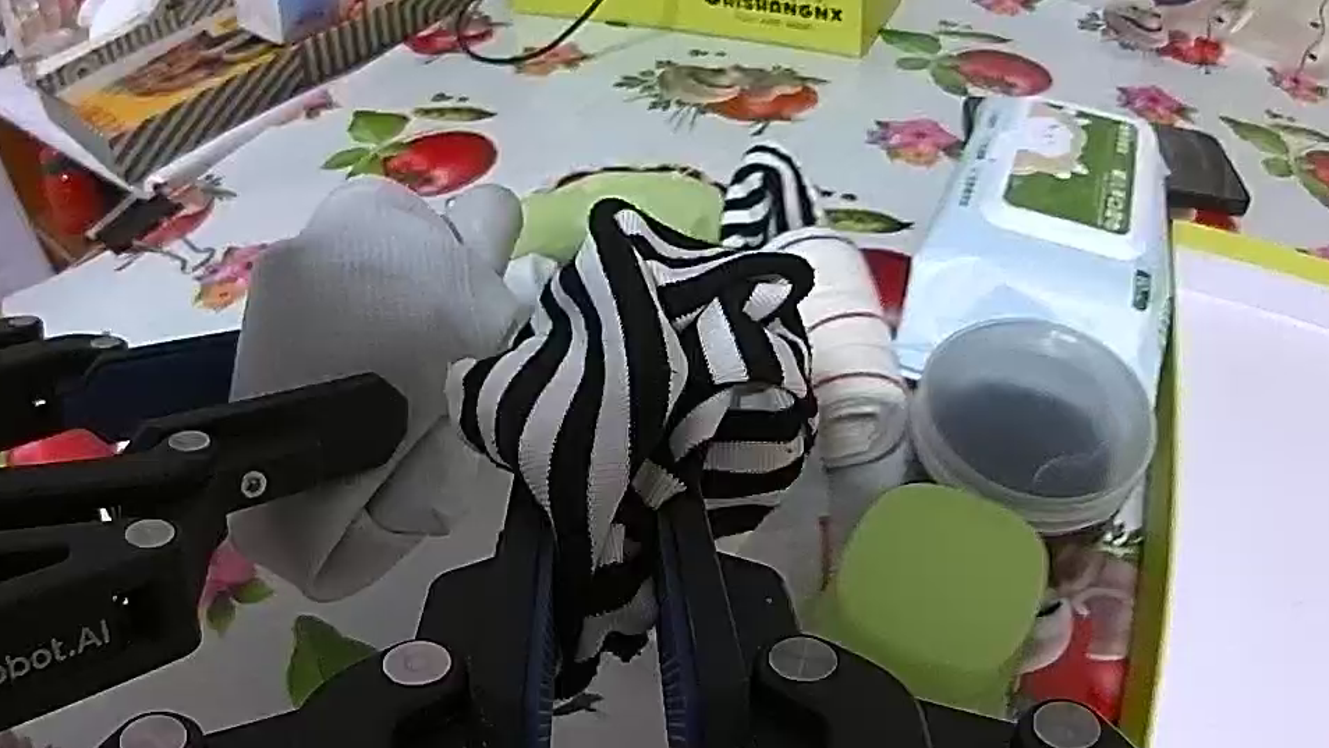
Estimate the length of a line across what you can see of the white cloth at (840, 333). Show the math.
Real size: about 7.8 cm
Edges: (814, 229), (872, 459)
Size in the image = sqrt((872 - 814)^2 + (459 - 229)^2) = 237 px
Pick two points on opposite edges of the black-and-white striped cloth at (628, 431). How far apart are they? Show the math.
Real size: about 4.6 cm
Edges: (520, 335), (741, 531)
Size in the image = sqrt((741 - 520)^2 + (531 - 335)^2) = 295 px
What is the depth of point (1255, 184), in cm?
37.4
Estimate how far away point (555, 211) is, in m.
0.321
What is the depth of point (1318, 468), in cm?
22.8
